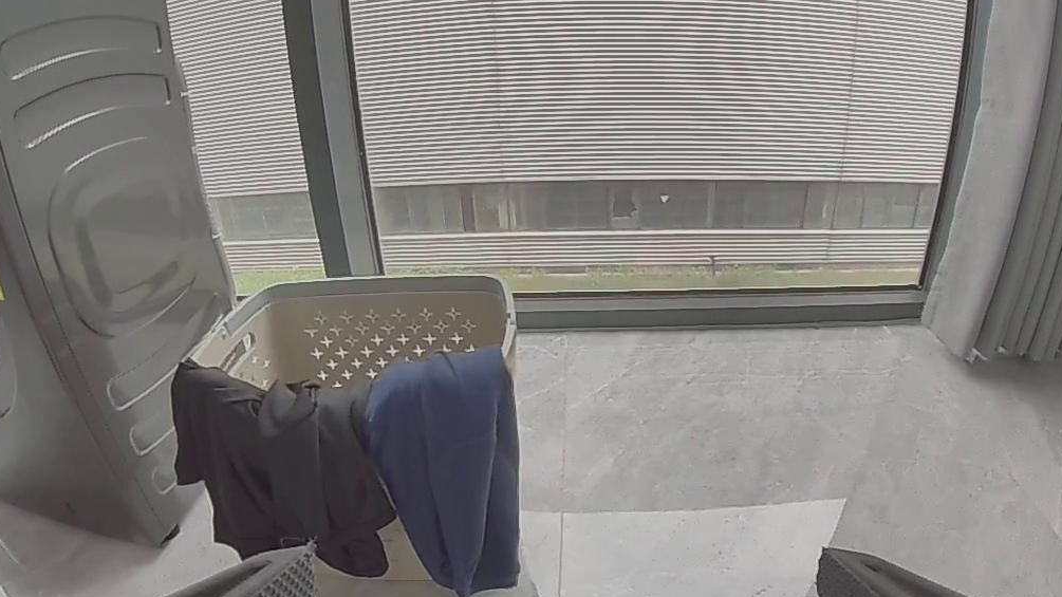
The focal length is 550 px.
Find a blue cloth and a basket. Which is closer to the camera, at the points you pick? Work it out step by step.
Blue cloth: pixel (441, 416), depth: about 50.3 cm
Basket: pixel (335, 332), depth: about 77.4 cm
Depths: 50.3 < 77.4
Closer: blue cloth
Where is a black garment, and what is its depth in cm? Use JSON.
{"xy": [279, 456], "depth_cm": 50.4}
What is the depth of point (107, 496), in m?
0.630
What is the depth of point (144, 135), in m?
0.680
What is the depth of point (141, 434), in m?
0.671
